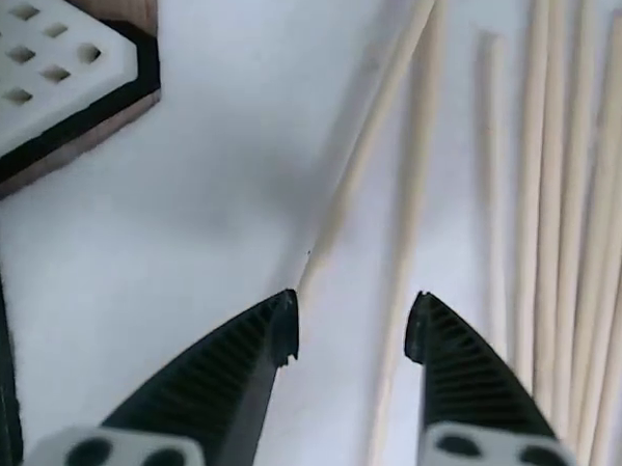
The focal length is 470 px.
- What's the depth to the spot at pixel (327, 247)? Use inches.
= 6.5
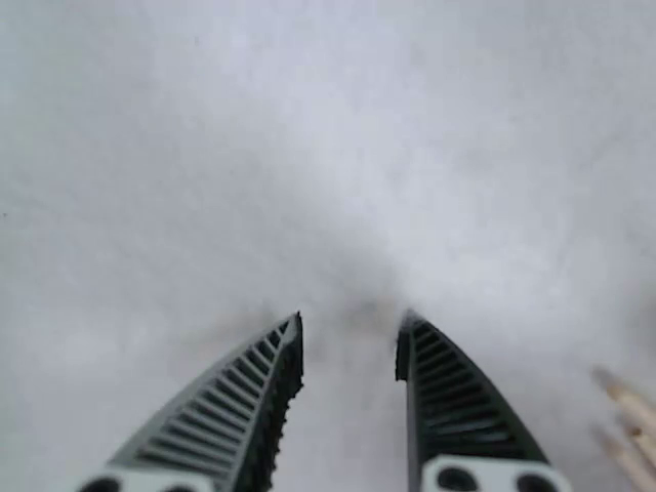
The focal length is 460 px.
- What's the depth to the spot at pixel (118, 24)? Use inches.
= 3.9
